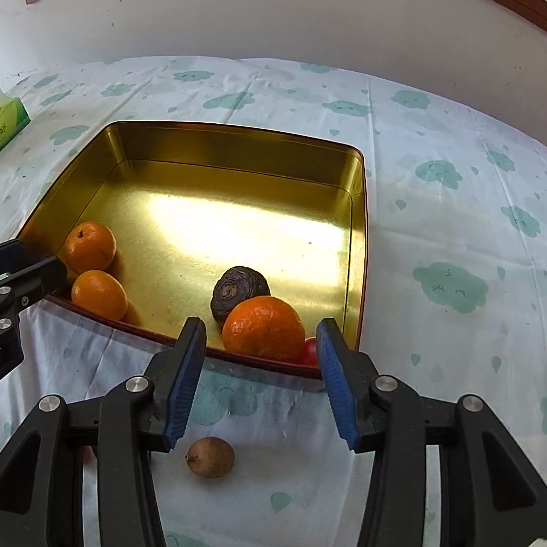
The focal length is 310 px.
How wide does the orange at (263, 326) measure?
About 40 millimetres
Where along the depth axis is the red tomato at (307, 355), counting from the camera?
About 149 millimetres
